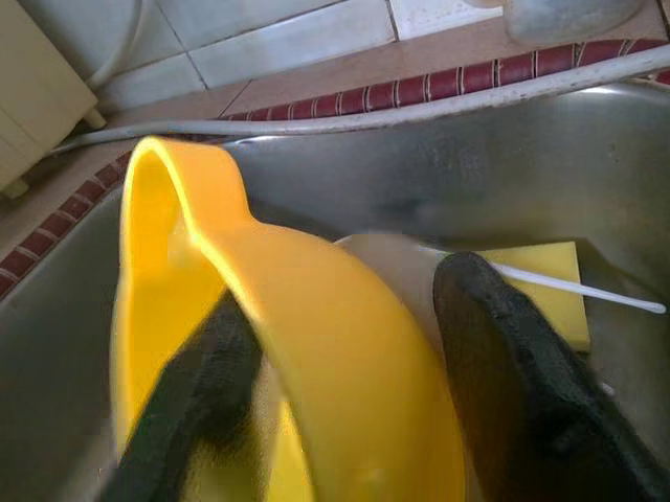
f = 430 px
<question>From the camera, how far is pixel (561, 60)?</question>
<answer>roughly 0.207 m</answer>
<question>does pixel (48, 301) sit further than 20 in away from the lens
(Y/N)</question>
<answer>N</answer>
